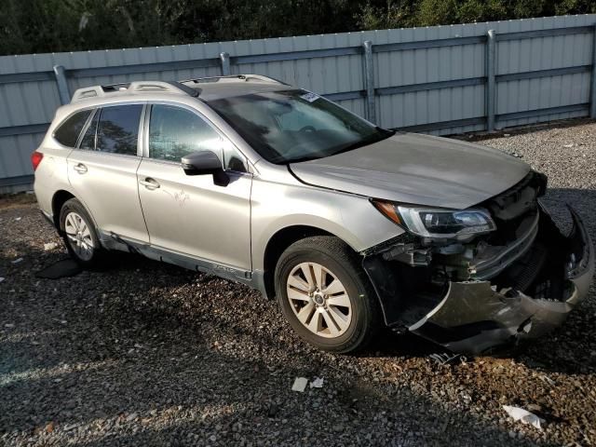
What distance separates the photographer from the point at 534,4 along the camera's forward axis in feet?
54.6

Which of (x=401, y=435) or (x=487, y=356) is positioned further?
(x=487, y=356)

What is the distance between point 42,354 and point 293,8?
61.4 feet

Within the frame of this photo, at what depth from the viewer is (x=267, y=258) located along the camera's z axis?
3.74 m

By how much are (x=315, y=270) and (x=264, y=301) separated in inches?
46.1

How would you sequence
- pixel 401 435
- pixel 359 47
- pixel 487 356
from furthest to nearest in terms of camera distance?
1. pixel 359 47
2. pixel 487 356
3. pixel 401 435

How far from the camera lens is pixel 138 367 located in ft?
12.0

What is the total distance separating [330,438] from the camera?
2.87m

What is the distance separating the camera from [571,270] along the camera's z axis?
3207 millimetres

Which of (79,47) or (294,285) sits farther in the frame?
(79,47)

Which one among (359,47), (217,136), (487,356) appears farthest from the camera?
(359,47)

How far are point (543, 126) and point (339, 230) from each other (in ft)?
32.5

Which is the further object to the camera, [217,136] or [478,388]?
[217,136]

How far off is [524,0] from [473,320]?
54.3 feet

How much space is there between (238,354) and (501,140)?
330 inches

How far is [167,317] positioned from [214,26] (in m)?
17.0

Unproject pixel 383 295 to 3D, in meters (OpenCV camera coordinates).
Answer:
(0.49, 0.41, 3.17)

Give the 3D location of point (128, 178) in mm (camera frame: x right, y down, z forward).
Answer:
(-1366, -365, 4492)

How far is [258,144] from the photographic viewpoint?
3877 millimetres

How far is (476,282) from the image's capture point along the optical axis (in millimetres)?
2914

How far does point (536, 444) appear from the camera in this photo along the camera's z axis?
107 inches

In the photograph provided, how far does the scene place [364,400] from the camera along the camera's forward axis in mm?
3152

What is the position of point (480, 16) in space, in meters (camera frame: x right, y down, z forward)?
(5.50, -6.26, 16.80)
